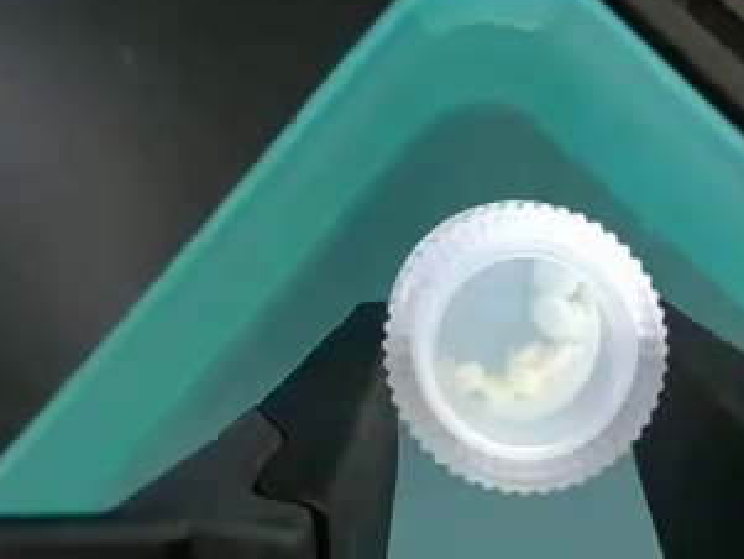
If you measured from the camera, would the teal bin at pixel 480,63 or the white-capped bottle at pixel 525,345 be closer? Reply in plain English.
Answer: Between the teal bin at pixel 480,63 and the white-capped bottle at pixel 525,345, the one that comes first in depth is the white-capped bottle.
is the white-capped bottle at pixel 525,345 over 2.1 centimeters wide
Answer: yes
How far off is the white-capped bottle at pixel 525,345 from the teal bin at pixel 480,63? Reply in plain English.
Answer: From the teal bin at pixel 480,63 to the white-capped bottle at pixel 525,345 it is 8 centimeters.
